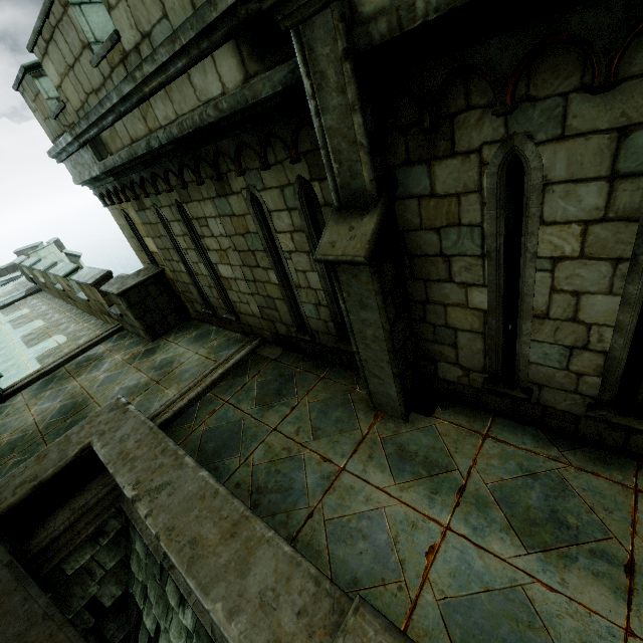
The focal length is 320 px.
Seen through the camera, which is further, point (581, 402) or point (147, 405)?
point (147, 405)

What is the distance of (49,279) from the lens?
557 inches

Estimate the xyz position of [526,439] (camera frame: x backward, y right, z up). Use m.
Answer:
(-3.66, 2.34, -1.35)

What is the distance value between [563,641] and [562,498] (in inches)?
43.9

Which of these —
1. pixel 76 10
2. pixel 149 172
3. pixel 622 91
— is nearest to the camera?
pixel 622 91

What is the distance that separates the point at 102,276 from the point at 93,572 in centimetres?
728

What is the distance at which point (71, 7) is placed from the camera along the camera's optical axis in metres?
4.27

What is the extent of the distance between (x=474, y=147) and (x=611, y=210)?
1.06 meters

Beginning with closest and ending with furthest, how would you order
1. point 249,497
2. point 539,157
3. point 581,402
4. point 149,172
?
point 539,157
point 581,402
point 249,497
point 149,172

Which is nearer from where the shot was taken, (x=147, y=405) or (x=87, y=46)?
(x=87, y=46)

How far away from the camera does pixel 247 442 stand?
4.77 metres

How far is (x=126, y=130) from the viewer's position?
16.8ft

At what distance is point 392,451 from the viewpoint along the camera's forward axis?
4000 millimetres

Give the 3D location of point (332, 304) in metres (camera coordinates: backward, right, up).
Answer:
(-4.80, 0.16, 0.25)

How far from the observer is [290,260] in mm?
4812

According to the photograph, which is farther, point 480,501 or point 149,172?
point 149,172

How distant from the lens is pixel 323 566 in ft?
10.5

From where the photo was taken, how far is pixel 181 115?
412cm

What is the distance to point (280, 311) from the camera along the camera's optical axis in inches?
229

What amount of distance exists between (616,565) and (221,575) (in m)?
3.26

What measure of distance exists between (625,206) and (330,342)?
154 inches

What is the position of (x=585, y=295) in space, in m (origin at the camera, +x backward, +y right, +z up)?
(-2.65, 2.18, 0.21)

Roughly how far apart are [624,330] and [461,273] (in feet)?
4.39
